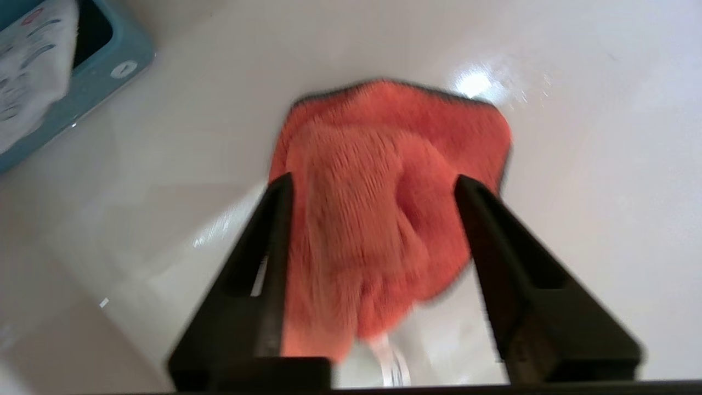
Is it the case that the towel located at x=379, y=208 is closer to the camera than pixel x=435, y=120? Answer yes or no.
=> yes
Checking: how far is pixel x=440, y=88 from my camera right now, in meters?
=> 0.193 m
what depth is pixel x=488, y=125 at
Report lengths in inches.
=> 7.3 in
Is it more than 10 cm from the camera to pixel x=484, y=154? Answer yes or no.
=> yes
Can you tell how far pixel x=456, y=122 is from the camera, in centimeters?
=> 18.3 cm
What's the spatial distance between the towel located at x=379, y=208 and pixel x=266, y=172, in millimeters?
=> 89 mm
